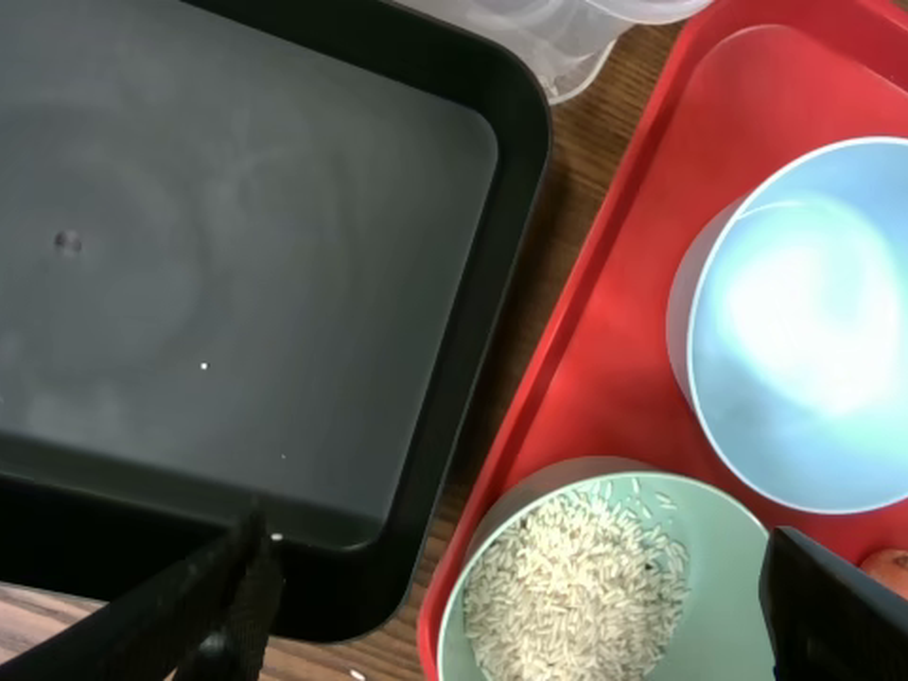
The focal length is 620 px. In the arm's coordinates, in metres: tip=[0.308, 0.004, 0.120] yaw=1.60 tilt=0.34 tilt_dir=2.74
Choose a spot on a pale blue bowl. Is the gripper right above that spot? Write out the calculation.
Pale blue bowl: at (852, 294)
Where the gripper would land: (471, 408)
Gap right in the image ≈ 0.152 m
Gap up in the image ≈ 0.032 m
Image right, in the arm's axes = (cos(yaw), sin(yaw)) = (cos(1.60), sin(1.60)) = (-0.029, 1.000)
Image up, in the arm's axes = (-sin(yaw), cos(yaw)) = (-1.000, -0.029)
Move = gap right · image right + gap up · image up = 0.152 · (-0.029, 1.000) + 0.032 · (-1.000, -0.029) = (-0.036, 0.151) m
Target = tip + move = (0.308, 0.004) + (-0.036, 0.151) = (0.272, 0.155) m
Length of the move = √((-0.036)² + 0.151²) = 0.155 m
Lined up (within 0.02 m)? 0.155 ≥ 0.02, so no
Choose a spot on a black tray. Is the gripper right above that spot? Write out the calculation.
Black tray: at (222, 199)
Where the gripper would land: (471, 408)
Gap right in the image ≈ -0.079 m
Gap up in the image ≈ 0.063 m
Image right, in the arm's axes = (cos(yaw), sin(yaw)) = (cos(1.60), sin(1.60)) = (-0.029, 1.000)
Image up, in the arm's axes = (-sin(yaw), cos(yaw)) = (-1.000, -0.029)
Move = gap right · image right + gap up · image up = -0.079 · (-0.029, 1.000) + 0.063 · (-1.000, -0.029) = (-0.061, -0.081) m
Target = tip + move = (0.308, 0.004) + (-0.061, -0.081) = (0.247, -0.077) m
Length of the move = √((-0.061)² + (-0.081)²) = 0.101 m
Lined up (within 0.02 m)? 0.101 ≥ 0.02, so no
